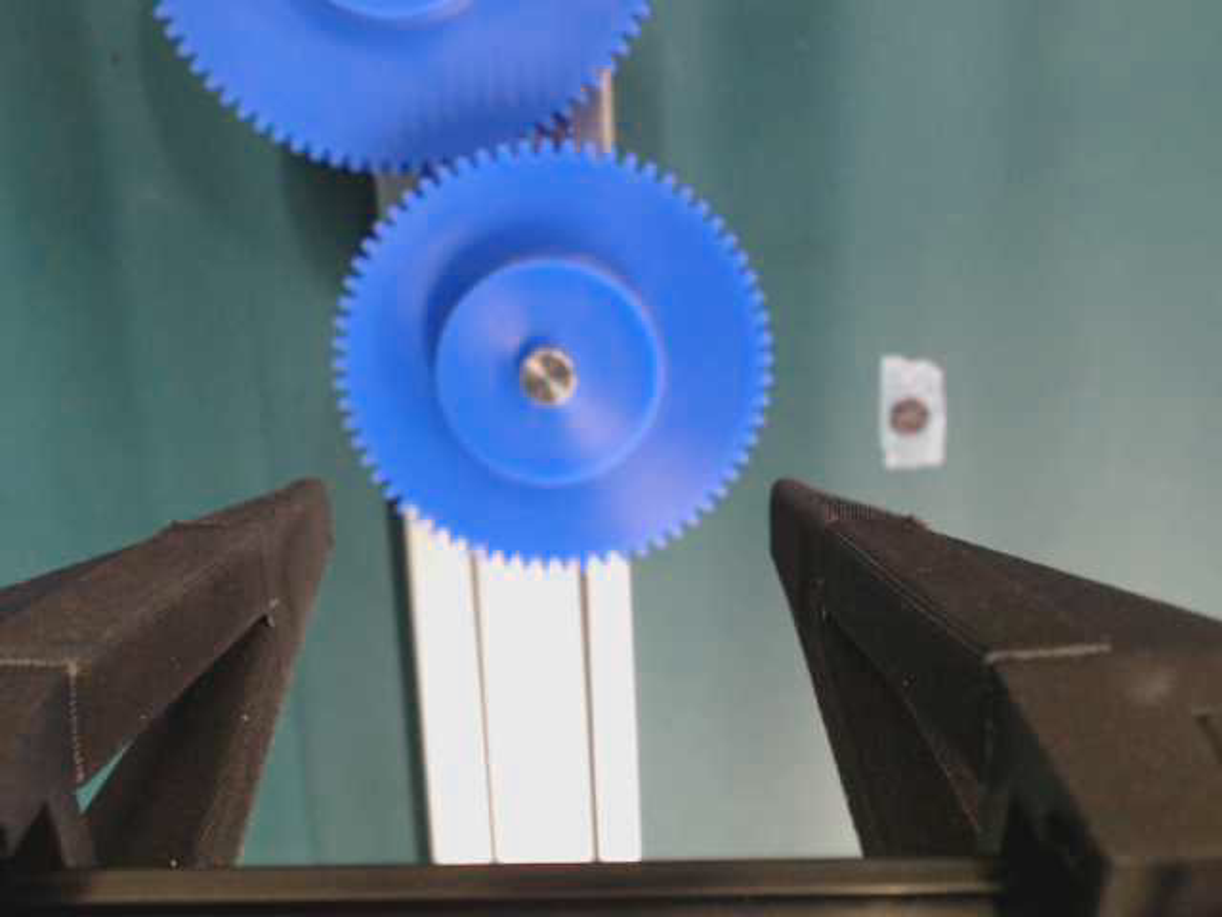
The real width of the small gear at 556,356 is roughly 10.0 cm.
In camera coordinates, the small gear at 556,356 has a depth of 26.4 cm.
